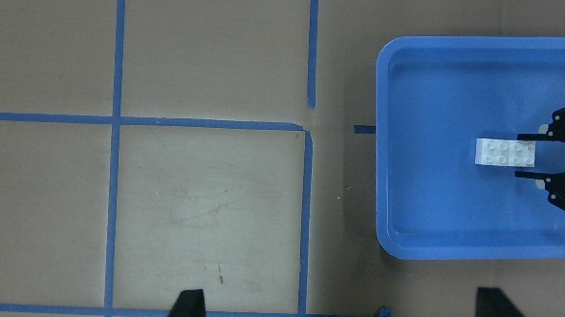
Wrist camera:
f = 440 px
> Is the blue tray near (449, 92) still farther away than 600 mm along the line the tool tip is pointing? Return a boolean.
false
> Should you shift left or right to be lined up with the blue tray?
Should be right.
